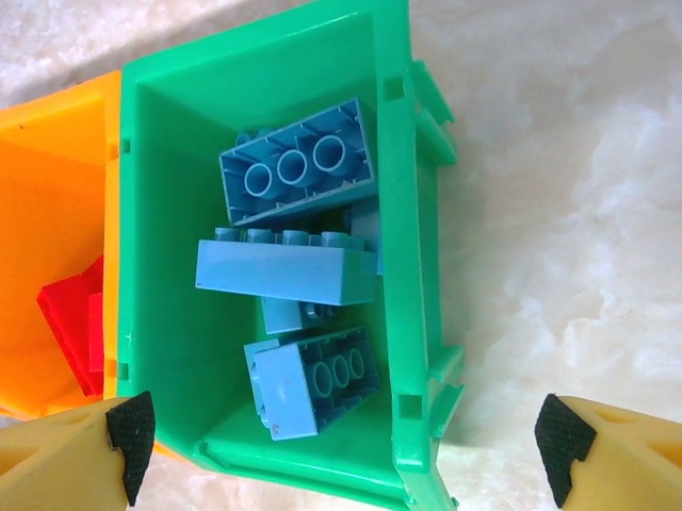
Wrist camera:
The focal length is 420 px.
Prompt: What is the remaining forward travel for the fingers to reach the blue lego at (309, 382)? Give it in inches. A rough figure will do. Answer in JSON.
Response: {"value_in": 2}

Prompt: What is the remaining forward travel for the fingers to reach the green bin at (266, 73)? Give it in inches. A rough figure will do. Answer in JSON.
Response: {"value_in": 4}

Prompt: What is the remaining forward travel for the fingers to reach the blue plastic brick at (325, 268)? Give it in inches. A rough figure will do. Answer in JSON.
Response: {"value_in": 2}

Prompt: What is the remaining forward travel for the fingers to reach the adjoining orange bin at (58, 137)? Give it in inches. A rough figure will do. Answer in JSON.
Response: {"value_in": 6}

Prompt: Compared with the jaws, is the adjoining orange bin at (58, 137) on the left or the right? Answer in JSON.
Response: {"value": "left"}

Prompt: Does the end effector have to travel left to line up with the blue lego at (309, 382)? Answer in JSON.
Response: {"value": true}

